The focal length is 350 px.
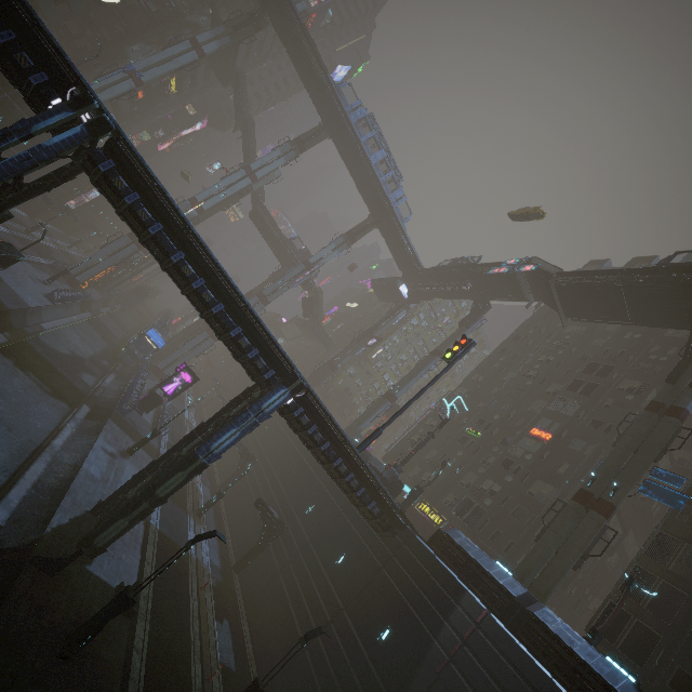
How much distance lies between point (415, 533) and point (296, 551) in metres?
9.35

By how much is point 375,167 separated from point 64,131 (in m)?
44.3

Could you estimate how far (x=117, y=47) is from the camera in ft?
166

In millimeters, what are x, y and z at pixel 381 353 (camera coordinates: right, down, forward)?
(7611, 1522, 74938)

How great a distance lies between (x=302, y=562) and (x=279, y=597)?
95.1 inches

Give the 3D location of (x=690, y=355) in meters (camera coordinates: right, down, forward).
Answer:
(26.03, 0.69, 26.16)

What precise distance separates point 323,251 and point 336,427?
41.1 meters

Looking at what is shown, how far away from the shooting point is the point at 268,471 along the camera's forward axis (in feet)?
119

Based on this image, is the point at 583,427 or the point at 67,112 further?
the point at 583,427

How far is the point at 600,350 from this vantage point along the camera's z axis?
3916 cm

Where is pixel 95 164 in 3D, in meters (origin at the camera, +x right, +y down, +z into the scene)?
(-9.71, -7.03, 13.42)

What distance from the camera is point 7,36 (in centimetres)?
1166

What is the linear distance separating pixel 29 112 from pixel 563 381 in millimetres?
60634

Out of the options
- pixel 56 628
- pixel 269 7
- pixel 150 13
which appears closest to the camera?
pixel 56 628

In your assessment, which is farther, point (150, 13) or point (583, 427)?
point (150, 13)

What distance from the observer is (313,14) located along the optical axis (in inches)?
2660

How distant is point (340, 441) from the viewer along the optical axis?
762 inches

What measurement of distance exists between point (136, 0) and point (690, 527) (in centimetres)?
8594

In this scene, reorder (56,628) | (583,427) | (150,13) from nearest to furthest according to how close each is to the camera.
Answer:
(56,628), (583,427), (150,13)

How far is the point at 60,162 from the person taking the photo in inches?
1674

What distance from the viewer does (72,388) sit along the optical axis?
2748 cm

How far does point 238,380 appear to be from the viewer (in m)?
68.5

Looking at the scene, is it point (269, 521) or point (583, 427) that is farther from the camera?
point (583, 427)
